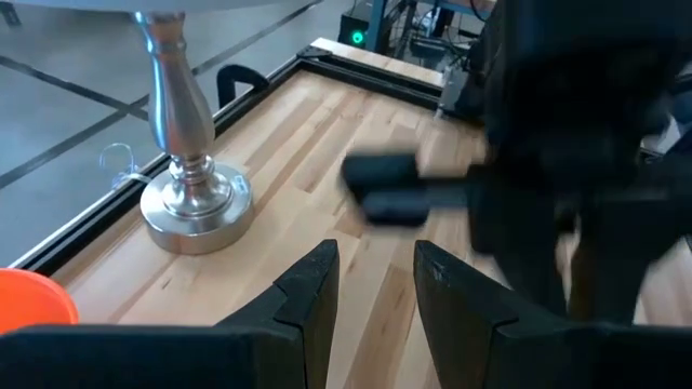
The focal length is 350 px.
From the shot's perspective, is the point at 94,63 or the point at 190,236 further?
the point at 94,63

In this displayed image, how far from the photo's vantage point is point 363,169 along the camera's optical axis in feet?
0.503

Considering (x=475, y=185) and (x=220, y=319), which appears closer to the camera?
(x=475, y=185)

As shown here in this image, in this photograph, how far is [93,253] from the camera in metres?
0.385

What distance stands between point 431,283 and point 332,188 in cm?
42.5

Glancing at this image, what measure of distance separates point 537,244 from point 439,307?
0.072 m

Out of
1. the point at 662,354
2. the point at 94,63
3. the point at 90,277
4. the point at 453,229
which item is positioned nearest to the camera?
the point at 662,354

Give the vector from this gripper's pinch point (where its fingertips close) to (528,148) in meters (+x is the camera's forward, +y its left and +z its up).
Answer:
(0.029, -0.061, 0.038)

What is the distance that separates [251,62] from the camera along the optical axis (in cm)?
268.6

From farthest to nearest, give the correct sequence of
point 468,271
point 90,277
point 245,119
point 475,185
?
point 245,119
point 90,277
point 475,185
point 468,271

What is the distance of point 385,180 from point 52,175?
6.728ft

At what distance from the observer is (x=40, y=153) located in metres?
1.727

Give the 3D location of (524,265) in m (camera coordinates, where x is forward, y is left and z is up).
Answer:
(0.136, -0.069, -0.027)

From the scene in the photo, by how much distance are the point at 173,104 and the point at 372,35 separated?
5.218ft

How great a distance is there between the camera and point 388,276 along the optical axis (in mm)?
416

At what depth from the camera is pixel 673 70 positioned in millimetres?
116

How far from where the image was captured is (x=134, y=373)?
0.036 m

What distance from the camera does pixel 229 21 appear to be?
318.4 cm

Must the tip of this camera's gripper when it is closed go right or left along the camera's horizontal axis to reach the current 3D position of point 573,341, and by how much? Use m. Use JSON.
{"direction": "right", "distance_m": 0.017}

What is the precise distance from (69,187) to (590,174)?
2009 mm

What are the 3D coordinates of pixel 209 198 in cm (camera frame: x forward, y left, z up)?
(40.4, 16.0, -0.1)

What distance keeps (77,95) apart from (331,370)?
2556mm

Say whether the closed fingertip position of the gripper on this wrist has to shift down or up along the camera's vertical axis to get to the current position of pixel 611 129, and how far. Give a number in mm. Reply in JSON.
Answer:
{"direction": "up", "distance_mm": 45}

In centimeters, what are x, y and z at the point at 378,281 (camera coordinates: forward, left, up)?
(40.9, -3.6, -9.8)

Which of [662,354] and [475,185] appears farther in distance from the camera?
[475,185]

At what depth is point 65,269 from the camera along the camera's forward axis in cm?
36.7

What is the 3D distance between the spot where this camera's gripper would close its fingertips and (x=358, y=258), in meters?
0.324
